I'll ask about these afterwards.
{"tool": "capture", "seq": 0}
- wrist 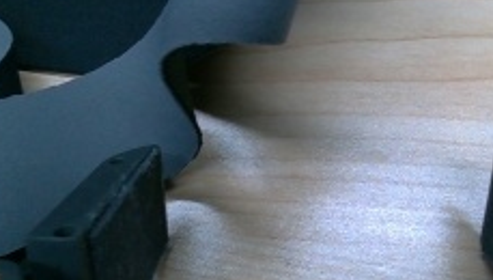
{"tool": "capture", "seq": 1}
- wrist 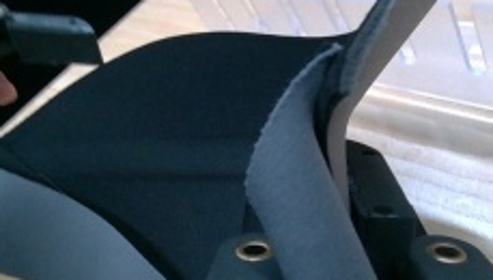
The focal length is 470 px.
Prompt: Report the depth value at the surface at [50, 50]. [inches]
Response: 7.9 in

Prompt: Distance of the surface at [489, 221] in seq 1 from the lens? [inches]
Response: 7.8 in

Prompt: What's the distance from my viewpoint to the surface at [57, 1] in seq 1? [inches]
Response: 37.2 in

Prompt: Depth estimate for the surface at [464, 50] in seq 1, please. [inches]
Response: 8.7 in

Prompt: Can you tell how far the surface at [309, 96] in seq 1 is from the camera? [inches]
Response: 3.3 in

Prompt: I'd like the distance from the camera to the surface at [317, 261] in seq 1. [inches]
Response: 2.5 in

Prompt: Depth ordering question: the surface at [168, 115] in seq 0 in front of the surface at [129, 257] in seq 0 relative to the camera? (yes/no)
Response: no

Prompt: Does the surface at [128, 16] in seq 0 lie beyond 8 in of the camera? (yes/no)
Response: no

